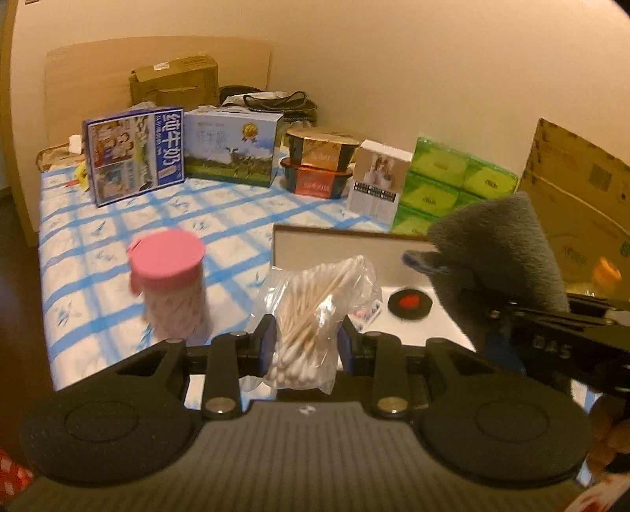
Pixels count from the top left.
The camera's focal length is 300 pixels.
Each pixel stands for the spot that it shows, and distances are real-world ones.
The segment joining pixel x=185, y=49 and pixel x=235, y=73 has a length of 0.364m.
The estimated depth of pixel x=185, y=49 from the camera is 1.175m.
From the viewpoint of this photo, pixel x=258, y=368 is 0.095m away.
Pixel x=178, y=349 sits 0.085m from the camera.
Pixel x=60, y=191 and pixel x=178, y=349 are 0.931m apart.
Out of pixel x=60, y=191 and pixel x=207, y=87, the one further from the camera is pixel x=207, y=87.
